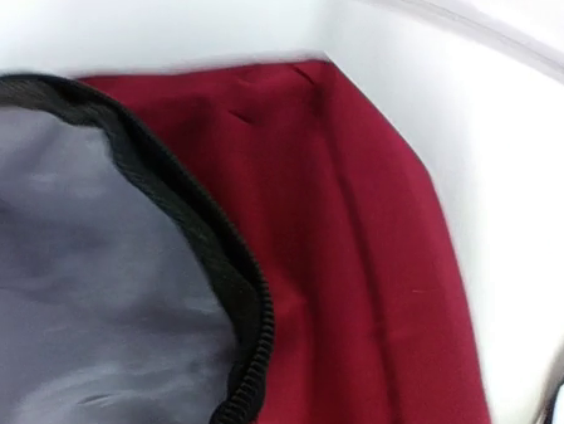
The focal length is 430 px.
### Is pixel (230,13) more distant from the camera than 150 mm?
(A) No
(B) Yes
B

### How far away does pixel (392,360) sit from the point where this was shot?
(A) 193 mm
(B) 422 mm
A

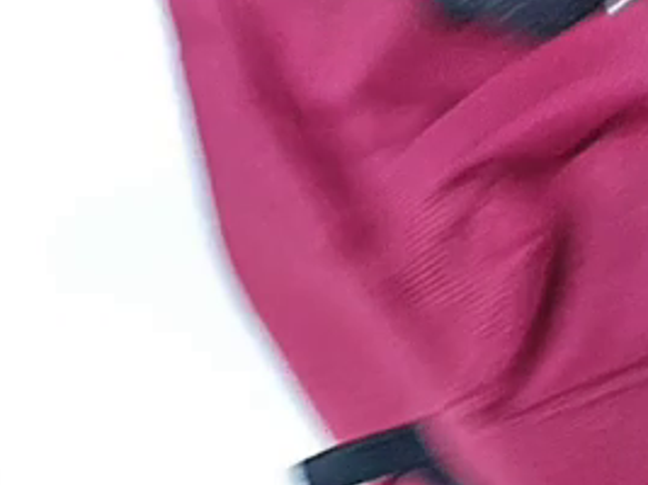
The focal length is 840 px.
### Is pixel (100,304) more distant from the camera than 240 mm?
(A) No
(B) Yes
B

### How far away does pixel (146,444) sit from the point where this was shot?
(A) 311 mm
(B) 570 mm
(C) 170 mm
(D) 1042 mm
A

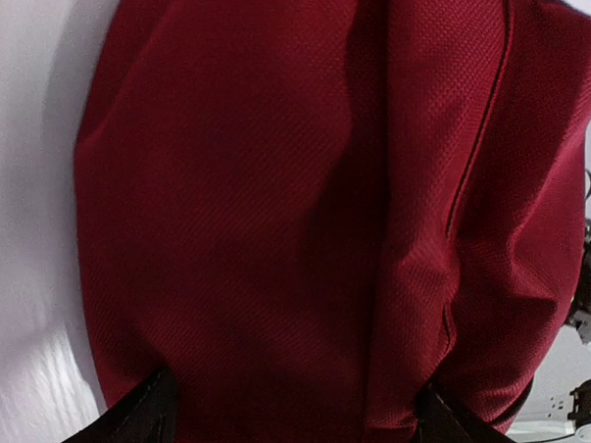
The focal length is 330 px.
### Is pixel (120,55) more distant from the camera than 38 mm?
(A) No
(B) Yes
B

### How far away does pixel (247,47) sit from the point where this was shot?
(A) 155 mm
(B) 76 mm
B

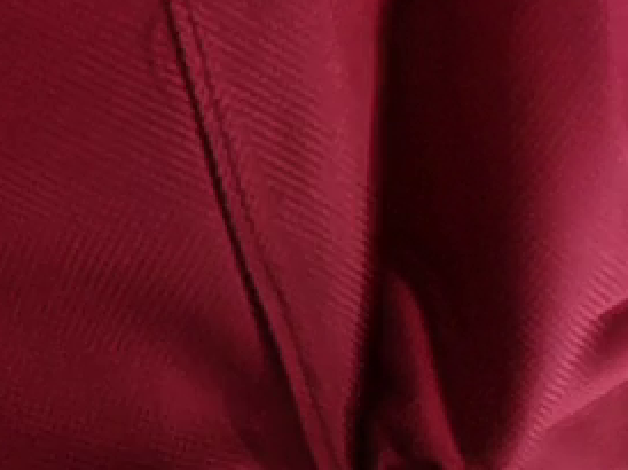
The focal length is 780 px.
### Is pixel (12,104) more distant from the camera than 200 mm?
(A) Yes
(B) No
B

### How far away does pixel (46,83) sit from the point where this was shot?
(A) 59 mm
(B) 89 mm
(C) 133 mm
B

